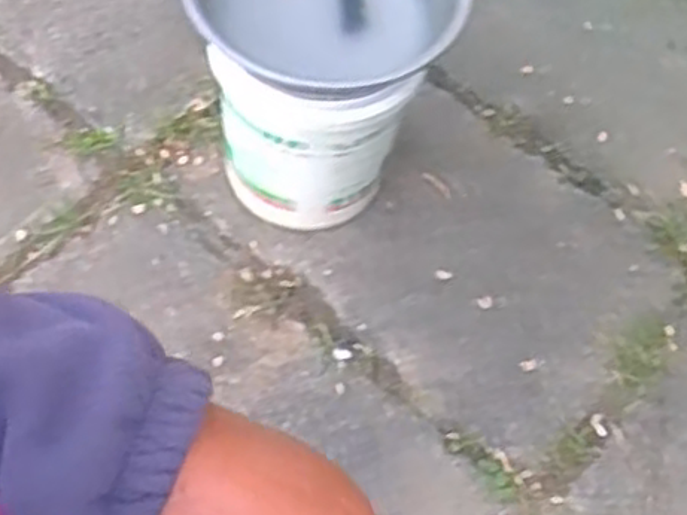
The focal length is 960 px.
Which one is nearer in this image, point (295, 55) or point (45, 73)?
point (295, 55)

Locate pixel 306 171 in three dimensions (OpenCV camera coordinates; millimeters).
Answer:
(-56, -128, 1421)

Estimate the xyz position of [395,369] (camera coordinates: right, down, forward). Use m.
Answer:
(0.080, 0.174, 1.504)

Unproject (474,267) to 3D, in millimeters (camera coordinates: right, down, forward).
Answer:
(214, 15, 1590)

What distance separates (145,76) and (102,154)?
197 mm

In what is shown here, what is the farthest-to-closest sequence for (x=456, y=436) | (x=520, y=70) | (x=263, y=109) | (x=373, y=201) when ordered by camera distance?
(x=520, y=70) → (x=373, y=201) → (x=456, y=436) → (x=263, y=109)

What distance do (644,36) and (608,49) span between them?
8.5cm

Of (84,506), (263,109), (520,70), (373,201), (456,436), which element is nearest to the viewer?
(84,506)

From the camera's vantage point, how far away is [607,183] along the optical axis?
1729mm

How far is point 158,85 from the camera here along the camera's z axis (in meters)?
1.731

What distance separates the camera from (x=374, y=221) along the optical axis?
5.297 feet

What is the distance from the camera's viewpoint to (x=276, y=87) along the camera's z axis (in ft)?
4.175

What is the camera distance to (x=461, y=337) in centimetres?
153.2

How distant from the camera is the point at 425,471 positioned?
1420 mm

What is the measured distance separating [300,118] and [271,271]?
335mm

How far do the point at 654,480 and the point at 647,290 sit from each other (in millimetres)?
316

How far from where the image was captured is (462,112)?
1.741 meters

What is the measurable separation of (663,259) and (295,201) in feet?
2.073

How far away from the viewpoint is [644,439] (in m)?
1.488

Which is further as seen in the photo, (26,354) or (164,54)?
(164,54)

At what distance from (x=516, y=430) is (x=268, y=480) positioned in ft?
3.897

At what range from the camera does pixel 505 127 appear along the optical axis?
1.748 m

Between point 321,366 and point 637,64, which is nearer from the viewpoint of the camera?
point 321,366
